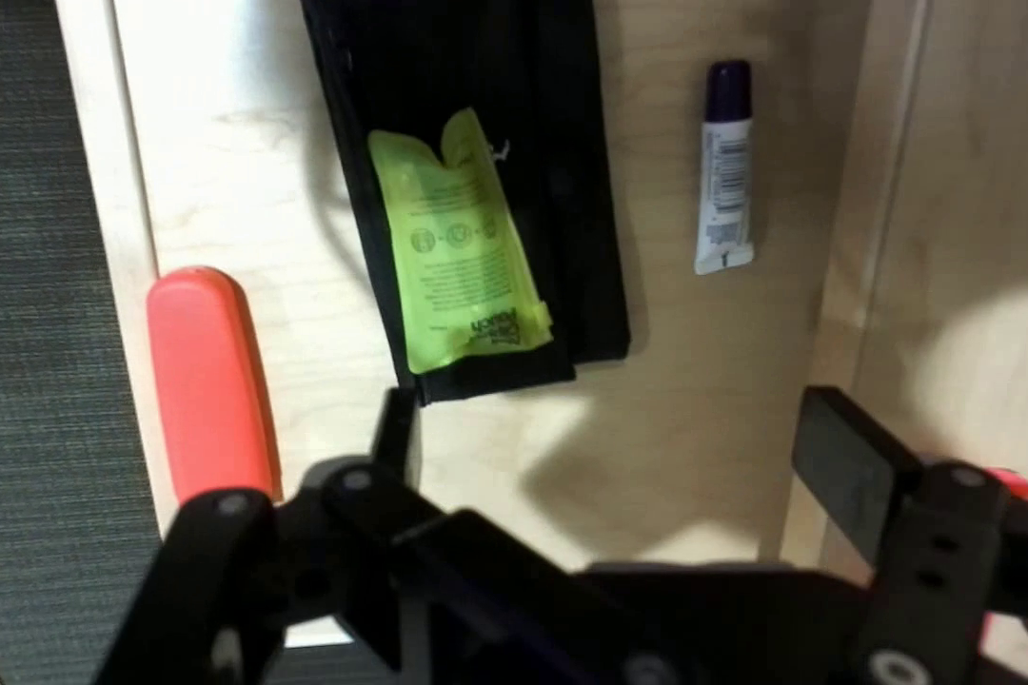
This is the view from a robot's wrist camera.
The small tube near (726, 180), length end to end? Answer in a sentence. Measured end to end, the small tube near (726, 180) is approximately 8 cm.
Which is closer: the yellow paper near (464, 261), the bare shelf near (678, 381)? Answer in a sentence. Looking at the yellow paper near (464, 261) and the bare shelf near (678, 381), the camera sits closer to the yellow paper.
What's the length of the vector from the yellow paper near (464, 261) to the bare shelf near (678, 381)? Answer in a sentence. The distance separating the yellow paper near (464, 261) and the bare shelf near (678, 381) is roughly 12 cm.
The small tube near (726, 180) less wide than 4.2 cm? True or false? true
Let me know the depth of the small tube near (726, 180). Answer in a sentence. The range from the camera to the small tube near (726, 180) is 28 cm.
